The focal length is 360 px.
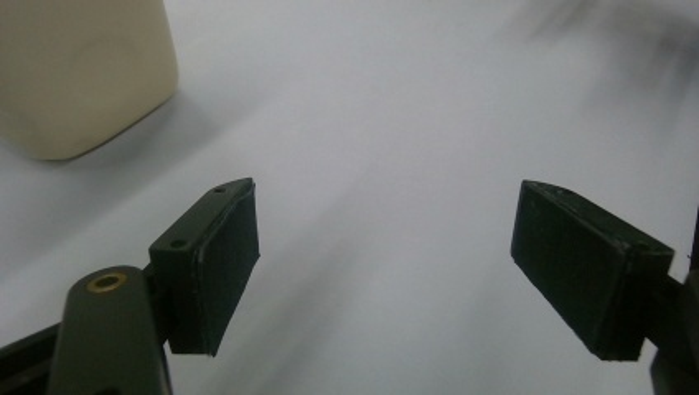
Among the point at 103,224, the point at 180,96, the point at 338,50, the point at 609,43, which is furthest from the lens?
the point at 609,43

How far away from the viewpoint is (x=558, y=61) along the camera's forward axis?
285 mm

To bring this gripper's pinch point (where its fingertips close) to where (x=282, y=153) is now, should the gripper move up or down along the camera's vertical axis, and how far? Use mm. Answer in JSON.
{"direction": "up", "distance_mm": 25}

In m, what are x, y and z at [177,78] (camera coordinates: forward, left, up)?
(0.182, 0.088, 0.061)

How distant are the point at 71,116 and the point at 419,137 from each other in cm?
17.0

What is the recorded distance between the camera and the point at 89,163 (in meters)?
0.17

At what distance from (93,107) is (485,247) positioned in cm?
19.2

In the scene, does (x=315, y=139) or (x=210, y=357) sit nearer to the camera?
(x=210, y=357)

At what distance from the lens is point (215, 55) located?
0.706ft

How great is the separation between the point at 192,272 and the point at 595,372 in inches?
7.37

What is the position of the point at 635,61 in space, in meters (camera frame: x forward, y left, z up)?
(0.304, -0.245, 0.117)

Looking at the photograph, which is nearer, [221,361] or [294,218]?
[221,361]

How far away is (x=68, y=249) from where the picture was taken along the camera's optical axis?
146 millimetres

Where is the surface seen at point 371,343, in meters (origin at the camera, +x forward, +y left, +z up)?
(0.151, -0.009, -0.062)

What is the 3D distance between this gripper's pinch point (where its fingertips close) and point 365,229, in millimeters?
67

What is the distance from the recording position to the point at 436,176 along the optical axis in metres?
0.20

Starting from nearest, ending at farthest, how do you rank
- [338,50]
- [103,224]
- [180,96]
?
[103,224] → [180,96] → [338,50]

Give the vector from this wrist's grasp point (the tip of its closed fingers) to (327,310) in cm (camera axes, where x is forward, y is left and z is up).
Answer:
(4.3, 2.0, -4.7)

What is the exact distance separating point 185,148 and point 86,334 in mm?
141

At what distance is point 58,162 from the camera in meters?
0.16

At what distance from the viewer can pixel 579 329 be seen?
7.7 cm

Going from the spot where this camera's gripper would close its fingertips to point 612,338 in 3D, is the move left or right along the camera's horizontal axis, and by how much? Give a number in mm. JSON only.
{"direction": "right", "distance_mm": 42}

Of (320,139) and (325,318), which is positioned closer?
(325,318)

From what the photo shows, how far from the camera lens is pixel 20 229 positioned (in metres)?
0.15

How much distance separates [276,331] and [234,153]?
0.09 meters

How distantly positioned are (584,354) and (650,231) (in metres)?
0.10

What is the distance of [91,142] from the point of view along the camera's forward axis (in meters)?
0.16
